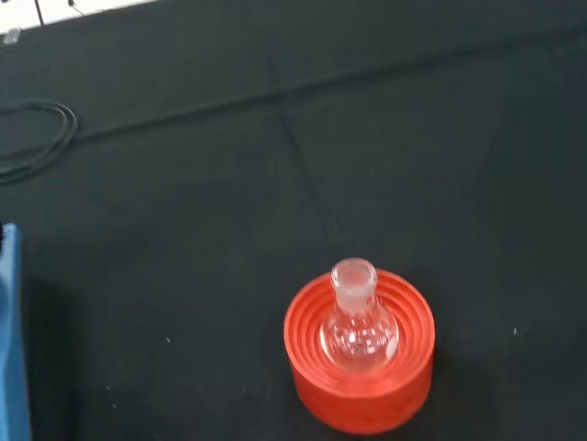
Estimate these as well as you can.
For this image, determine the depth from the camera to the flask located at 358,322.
33.5 cm
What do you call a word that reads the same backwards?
A palindrome
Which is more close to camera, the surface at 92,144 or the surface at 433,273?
the surface at 433,273
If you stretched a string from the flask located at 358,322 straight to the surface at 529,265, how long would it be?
17.2 cm
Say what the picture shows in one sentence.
A small clear glass flask sits in a round, ridged red holder on a black cloth-like surface.
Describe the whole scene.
A dark, creased covering fills most of the view, with a clear round-bodied flask resting in a red ring-shaped stand near the bottom. A looped dark cable lies at the left, above part of a blue object at the edge. A bright area shows at the top left corner.
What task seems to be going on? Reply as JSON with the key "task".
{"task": "handling laboratory glassware, possibly picking up or placing it on its stand"}
